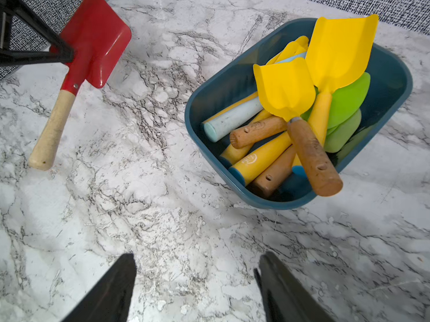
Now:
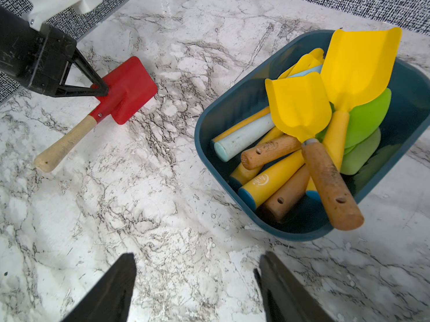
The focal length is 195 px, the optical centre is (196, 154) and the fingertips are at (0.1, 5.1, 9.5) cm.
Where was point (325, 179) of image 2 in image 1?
[308, 150]
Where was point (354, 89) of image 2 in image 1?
[336, 73]
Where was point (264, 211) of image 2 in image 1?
[253, 187]
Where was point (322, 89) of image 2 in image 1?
[307, 73]
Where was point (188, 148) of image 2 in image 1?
[179, 133]
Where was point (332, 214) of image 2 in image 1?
[314, 181]
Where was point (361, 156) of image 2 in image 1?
[343, 135]
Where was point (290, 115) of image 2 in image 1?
[277, 98]
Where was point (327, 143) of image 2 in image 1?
[311, 122]
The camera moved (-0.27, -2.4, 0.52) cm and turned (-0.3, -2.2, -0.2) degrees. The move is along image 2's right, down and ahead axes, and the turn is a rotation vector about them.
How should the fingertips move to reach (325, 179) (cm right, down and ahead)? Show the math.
In image 1: (308, 150)
Lens distortion: small, but non-square pixels can throw off triangulation
Estimated depth ≈ 16.8 cm
Right of the camera ≈ 11.2 cm
Down from the camera ≈ 1.9 cm
From the fingertips = (right, down, depth) − fingertips = (11.2, 1.9, 16.8) − (0.1, 5.1, 9.5) = (11.1, -3.2, 7.3) cm
Between the fingers? no
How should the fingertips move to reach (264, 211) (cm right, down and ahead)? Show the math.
In image 1: (253, 187)
Lens distortion: small
Corrected for the turn = (253, 187) rotated by (0.3, 2.2, 0.2) degrees = (261, 187)
Parallax in y = 187 − 211 = -24 px
Pixels from centre = 187 − 154 = 33 px
Depth = (focal length × move down − pixels from centre × move ahead) ÷ parallax = (195 × (-2.4) − 33 × 0.52) ÷ (-24) = (-468 − 17.16) ÷ (-24) = -485.16 ÷ (-24) = 20.2 cm
Right of the camera ≈ 7.1 cm
Down from the camera ≈ 5.5 cm
From the fingertips = (right, down, depth) − fingertips = (7.1, 5.5, 20.2) − (0.1, 5.1, 9.5) = (7.0, 0.4, 10.7) cm
Between the fingers? no
